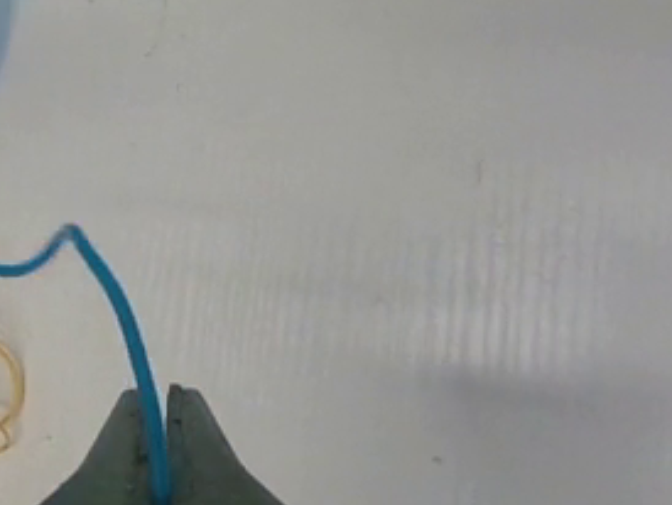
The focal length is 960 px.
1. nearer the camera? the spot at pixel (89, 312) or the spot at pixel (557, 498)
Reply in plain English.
It looks like the spot at pixel (557, 498) is nearer.
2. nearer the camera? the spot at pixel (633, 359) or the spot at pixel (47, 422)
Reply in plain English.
It looks like the spot at pixel (633, 359) is nearer.
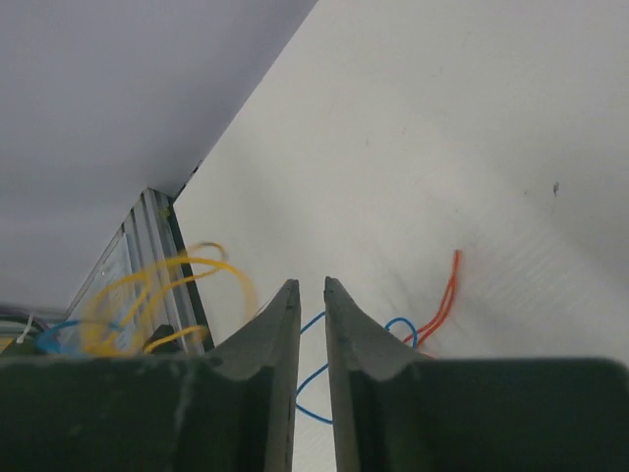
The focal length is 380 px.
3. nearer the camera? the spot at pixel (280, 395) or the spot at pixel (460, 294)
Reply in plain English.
It looks like the spot at pixel (280, 395) is nearer.
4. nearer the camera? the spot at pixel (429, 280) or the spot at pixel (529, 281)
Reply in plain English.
It looks like the spot at pixel (529, 281) is nearer.
